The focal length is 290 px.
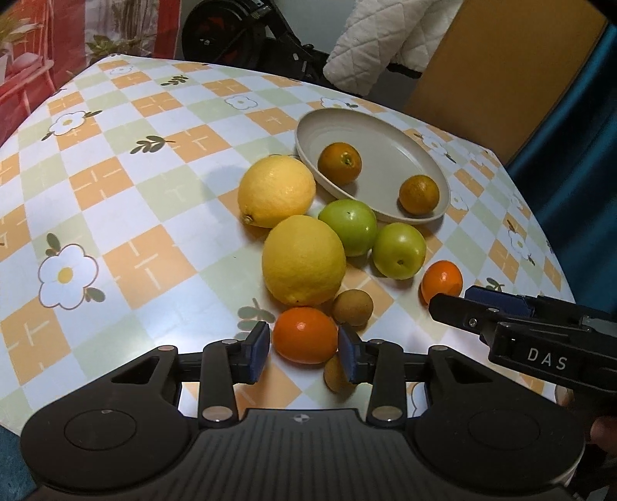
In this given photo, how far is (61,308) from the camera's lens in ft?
0.491

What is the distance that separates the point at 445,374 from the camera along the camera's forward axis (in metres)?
0.075

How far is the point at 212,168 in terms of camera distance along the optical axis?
258mm

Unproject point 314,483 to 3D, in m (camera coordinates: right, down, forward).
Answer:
(0.002, 0.040, 0.040)

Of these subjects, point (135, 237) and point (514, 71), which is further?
point (514, 71)

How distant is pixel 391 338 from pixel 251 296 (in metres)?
0.113

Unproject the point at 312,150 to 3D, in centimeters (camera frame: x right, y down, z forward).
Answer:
(1.1, -12.1, 29.9)

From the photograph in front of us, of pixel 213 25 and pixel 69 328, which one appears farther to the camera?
pixel 213 25

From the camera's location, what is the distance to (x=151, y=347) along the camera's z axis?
16.2 cm

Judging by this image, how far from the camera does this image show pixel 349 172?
0.256 m

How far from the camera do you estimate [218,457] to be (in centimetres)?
4.6

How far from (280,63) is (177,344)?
3.819 ft

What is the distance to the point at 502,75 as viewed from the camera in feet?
1.438

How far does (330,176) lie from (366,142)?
12.6 centimetres

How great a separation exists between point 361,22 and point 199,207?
76.9cm

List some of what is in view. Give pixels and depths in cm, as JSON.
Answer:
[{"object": "small orange", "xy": [305, 334], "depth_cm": 15.4}, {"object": "worktop", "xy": [115, 216], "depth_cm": 20.1}]

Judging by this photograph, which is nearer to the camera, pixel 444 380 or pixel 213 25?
pixel 444 380

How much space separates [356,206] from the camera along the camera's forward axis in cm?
22.1
